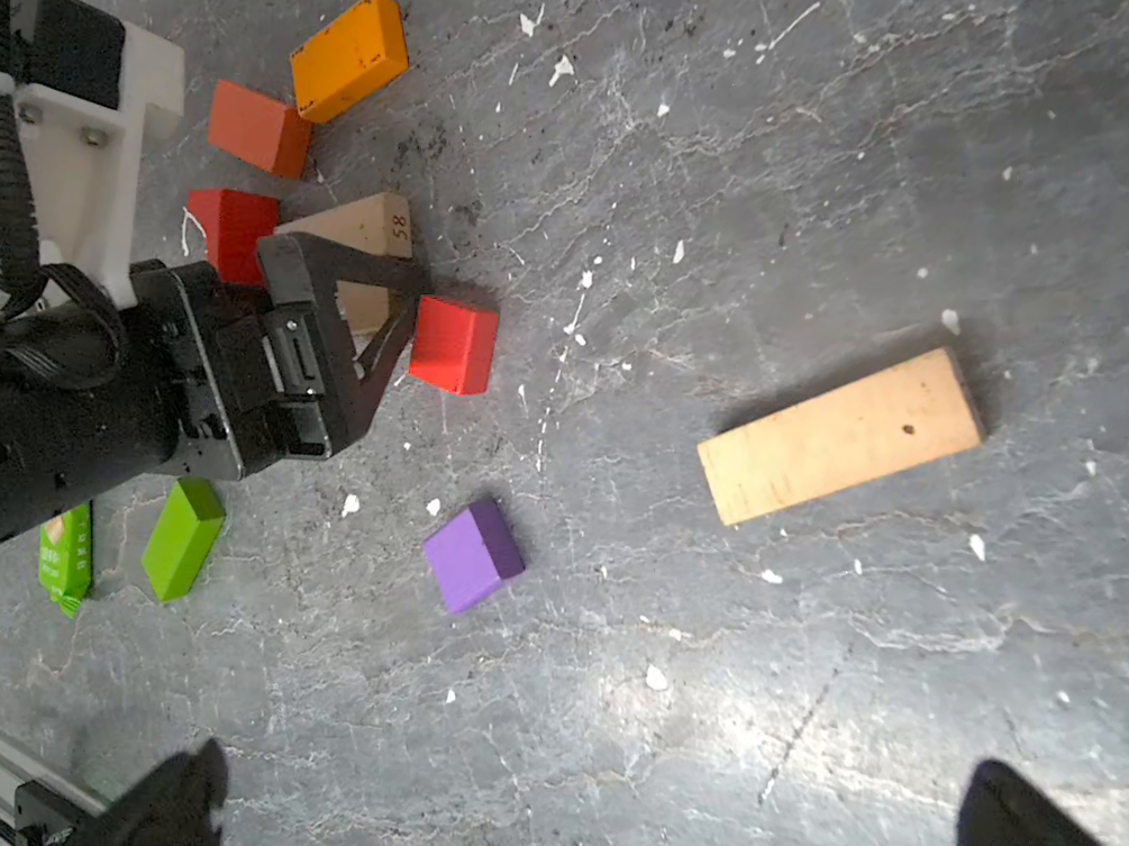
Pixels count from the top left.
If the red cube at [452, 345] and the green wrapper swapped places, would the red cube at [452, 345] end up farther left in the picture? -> Yes.
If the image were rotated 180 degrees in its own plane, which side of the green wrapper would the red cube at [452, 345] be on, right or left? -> Left.
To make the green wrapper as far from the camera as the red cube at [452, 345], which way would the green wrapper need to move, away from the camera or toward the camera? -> Toward the camera.
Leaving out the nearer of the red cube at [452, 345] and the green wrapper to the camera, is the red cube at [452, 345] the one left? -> No.
